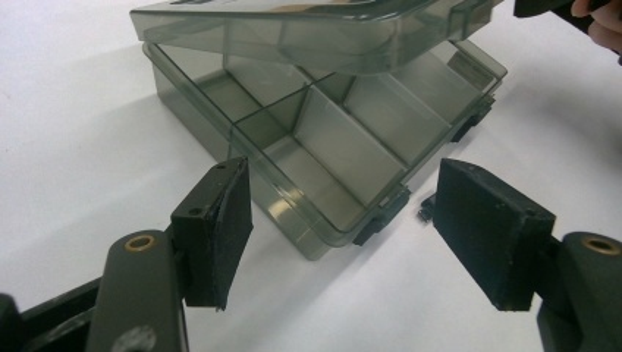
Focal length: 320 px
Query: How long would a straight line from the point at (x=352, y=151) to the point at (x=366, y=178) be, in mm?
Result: The distance is about 16 millimetres.
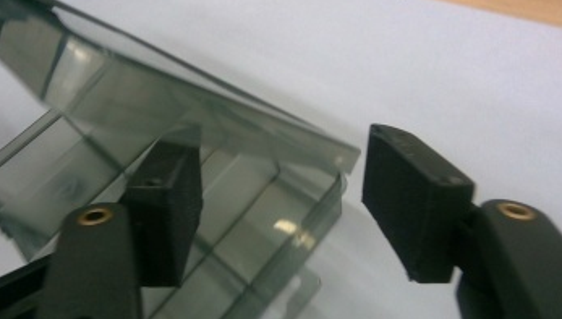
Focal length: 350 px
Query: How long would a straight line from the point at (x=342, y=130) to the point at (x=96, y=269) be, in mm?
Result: The distance is about 187 millimetres.
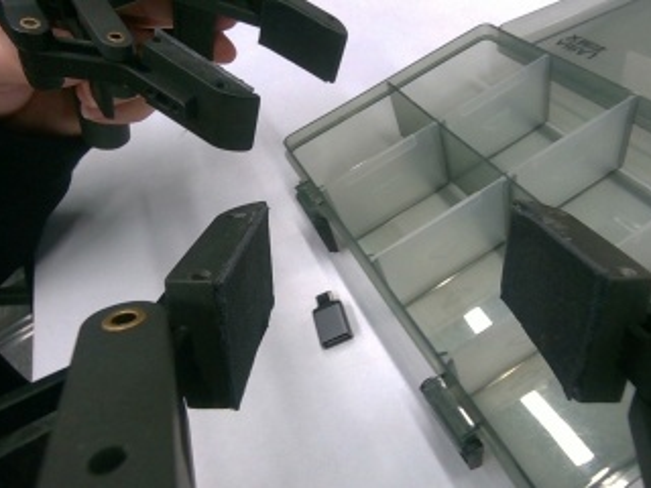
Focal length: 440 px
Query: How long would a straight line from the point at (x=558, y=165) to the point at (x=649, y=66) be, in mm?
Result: The distance is about 119 millimetres.
